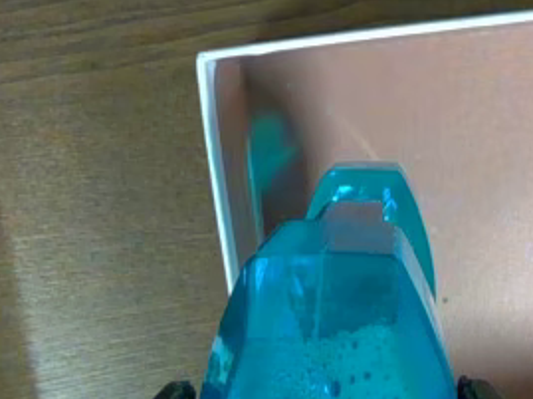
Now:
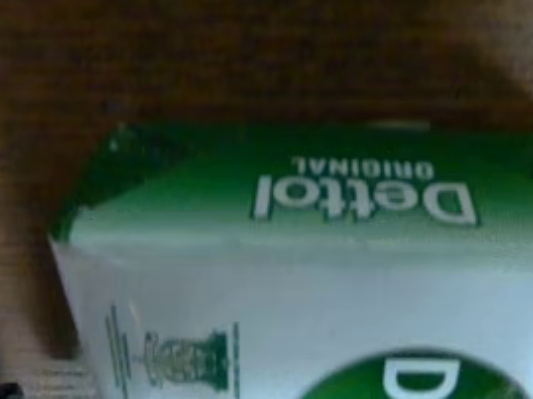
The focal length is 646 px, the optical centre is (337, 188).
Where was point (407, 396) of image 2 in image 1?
out of view
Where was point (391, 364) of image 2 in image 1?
out of view
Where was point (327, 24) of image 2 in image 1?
out of view
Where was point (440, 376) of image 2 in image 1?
out of view
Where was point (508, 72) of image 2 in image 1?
out of view
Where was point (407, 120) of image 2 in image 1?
out of view
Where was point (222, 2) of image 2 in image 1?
out of view
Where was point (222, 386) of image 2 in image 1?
out of view
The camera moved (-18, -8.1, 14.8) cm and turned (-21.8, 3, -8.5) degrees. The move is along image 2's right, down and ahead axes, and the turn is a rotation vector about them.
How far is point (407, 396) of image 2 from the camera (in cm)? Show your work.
Same point in image 1: out of view, so can't triangulate
Estimated depth ≈ 6.5 cm
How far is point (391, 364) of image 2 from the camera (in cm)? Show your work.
Same point in image 1: out of view, so can't triangulate
Estimated depth ≈ 6.2 cm
